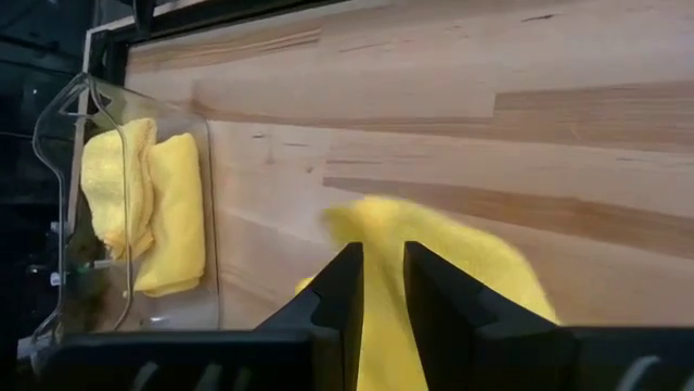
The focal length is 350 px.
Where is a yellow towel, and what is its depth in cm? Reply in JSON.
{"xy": [106, 162], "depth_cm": 35.9}
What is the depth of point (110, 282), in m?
0.50
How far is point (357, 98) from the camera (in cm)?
25.7
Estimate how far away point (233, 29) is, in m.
0.35
